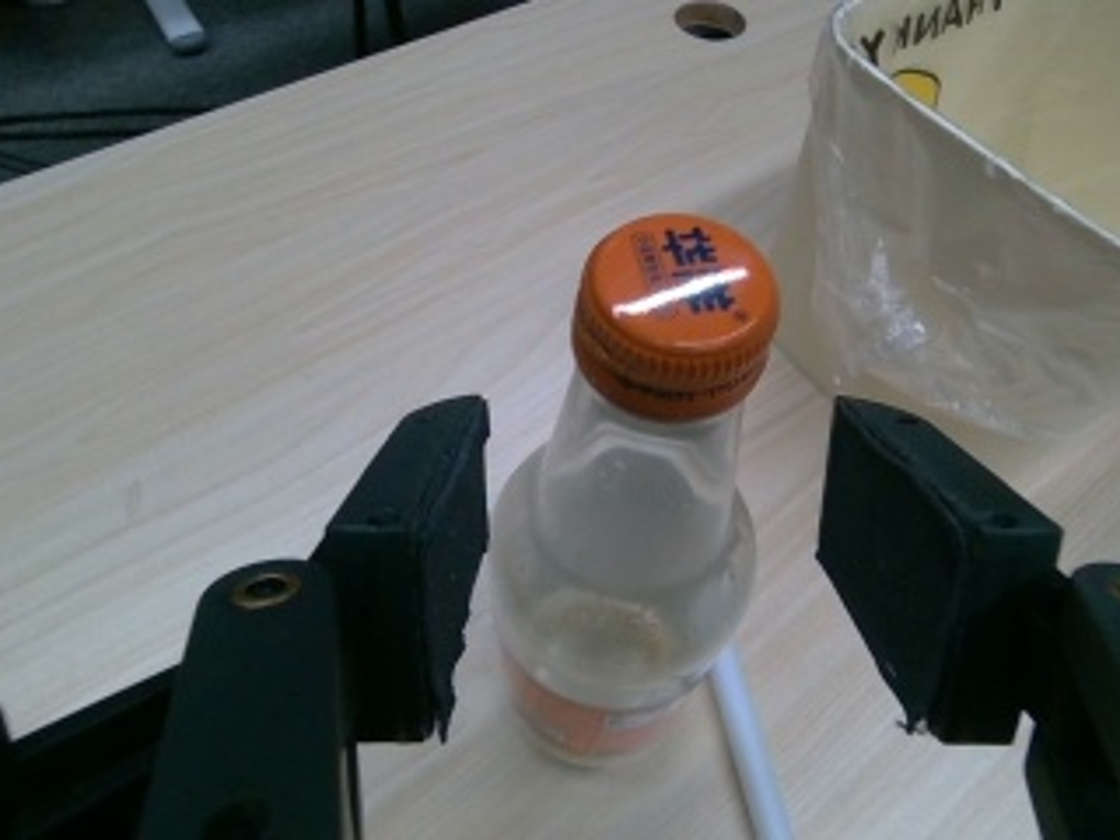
<question>Subtracting the camera distance of the orange cap near x=680, y=299 from that of the thin white tube near x=733, y=691, is the result positive or negative?</question>
<answer>positive</answer>
<question>The thin white tube near x=733, y=691 should sit in the middle of the final image. Trimming is not allowed, only adding canvas: which side, right or left?</question>
<answer>right</answer>
<question>Would the thin white tube near x=733, y=691 survive a crop that discards the left half of the image?</question>
<answer>yes</answer>
<question>After rotating the image 180 degrees, would the thin white tube near x=733, y=691 be shown higher than the orange cap near x=680, y=299?</question>
<answer>yes</answer>
